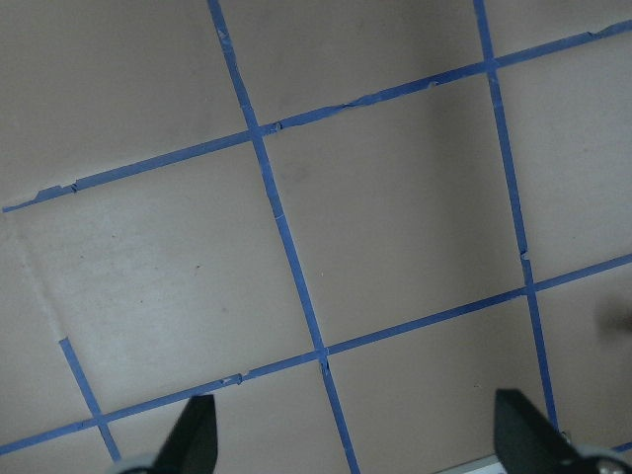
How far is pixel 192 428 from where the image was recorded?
12.4 cm

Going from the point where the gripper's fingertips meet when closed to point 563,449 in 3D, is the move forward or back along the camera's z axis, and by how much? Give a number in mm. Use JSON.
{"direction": "back", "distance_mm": 50}

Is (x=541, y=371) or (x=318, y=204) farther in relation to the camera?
(x=541, y=371)

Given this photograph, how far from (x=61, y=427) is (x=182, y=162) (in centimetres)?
31.2

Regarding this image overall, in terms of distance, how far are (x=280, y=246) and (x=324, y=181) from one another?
0.079 m

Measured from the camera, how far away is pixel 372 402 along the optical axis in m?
0.514

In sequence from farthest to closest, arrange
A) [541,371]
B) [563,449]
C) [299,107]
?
[541,371] → [299,107] → [563,449]

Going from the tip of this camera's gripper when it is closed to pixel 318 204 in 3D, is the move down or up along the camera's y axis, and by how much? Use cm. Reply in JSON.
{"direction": "up", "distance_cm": 9.0}

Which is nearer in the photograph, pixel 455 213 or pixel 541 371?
pixel 455 213

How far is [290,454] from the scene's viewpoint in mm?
519

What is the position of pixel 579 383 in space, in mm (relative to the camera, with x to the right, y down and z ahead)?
(303, 170, 532)

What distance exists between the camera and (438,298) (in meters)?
0.494

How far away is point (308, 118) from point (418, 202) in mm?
140

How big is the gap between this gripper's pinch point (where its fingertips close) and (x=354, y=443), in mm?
405

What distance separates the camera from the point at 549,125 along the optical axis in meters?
0.465

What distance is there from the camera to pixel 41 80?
41.4 centimetres

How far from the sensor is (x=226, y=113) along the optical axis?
434mm

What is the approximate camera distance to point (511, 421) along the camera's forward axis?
132mm

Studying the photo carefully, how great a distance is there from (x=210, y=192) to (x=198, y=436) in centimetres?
34.5

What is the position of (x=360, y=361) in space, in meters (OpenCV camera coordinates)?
(0.047, 0.136, 0.502)

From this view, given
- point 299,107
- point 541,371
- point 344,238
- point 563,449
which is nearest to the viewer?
point 563,449

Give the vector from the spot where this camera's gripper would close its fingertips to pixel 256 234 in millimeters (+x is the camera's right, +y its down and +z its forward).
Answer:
(-74, -60, 301)

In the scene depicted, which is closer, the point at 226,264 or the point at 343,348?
the point at 226,264

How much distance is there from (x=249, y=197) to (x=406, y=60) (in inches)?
7.87

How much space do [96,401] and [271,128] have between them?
1.110ft

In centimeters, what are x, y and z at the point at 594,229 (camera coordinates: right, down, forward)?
(29.8, -0.8, 49.3)

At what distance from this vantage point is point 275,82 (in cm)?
43.2
